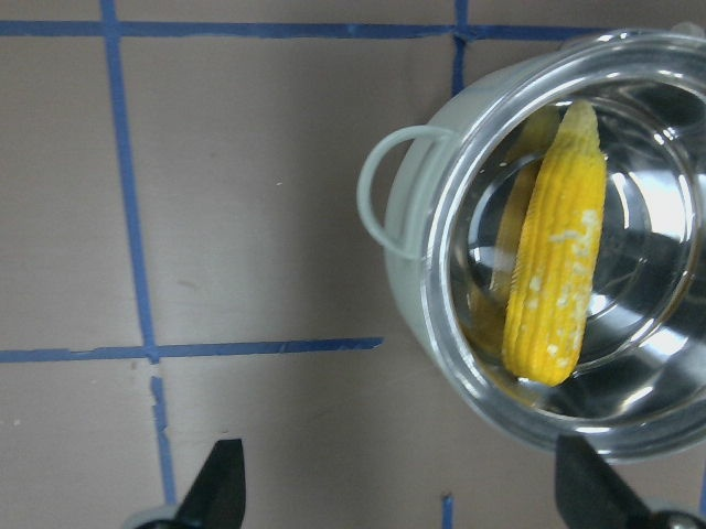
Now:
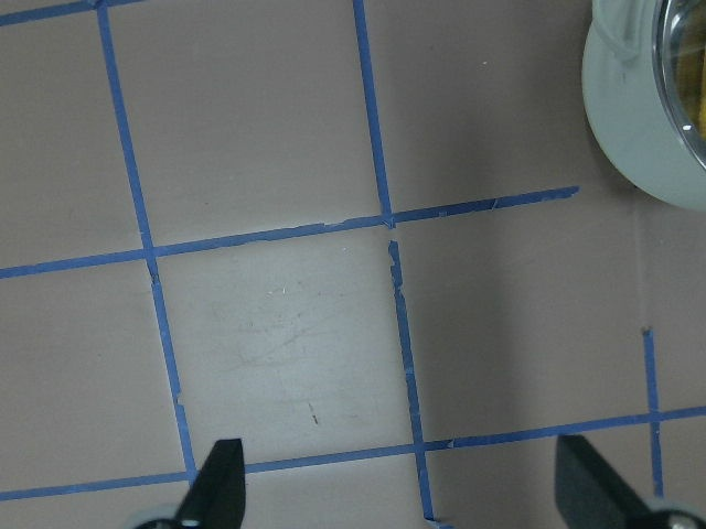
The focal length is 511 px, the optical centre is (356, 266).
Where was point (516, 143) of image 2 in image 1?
[313, 282]
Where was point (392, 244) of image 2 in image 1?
[155, 380]
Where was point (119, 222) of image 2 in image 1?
out of view
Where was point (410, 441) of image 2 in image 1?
out of view
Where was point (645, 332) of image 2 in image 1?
[445, 497]
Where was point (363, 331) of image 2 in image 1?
[116, 474]
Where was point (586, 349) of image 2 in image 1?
[375, 510]
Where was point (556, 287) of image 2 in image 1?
[348, 443]
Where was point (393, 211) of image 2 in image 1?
[158, 343]
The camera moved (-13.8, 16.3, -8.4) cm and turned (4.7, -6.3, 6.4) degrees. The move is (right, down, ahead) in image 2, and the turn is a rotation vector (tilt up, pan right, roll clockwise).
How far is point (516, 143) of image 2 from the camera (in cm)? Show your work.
Same point in image 1: (313, 282)
Lens distortion: small
With the camera's turn undone = (313, 282) rotated by (-4.7, 6.3, -6.4) degrees = (374, 326)
Shift in y = 326 − 143 = 183 px
Pixels from centre = 326 − 266 = 60 px
Depth = (focal length × move down − pixels from centre × move ahead) ÷ shift = (511 × 16.3 − 60 × (-8.4)) ÷ 183 = (8329.3 − (-504)) ÷ 183 = 8833.3 ÷ 183 = 48.3 cm
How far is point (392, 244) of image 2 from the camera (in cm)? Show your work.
Same point in image 1: (155, 380)
Lens distortion: small
With the camera's turn undone = (155, 380) rotated by (-4.7, 6.3, -6.4) degrees = (229, 439)
Shift in y = 439 − 244 = 195 px
Pixels from centre = 439 − 266 = 173 px
Depth = (focal length × move down − pixels from centre × move ahead) ÷ shift = (511 × 16.3 − 173 × (-8.4)) ÷ 195 = (8329.3 − (-1453.2)) ÷ 195 = 9782.5 ÷ 195 = 50.2 cm
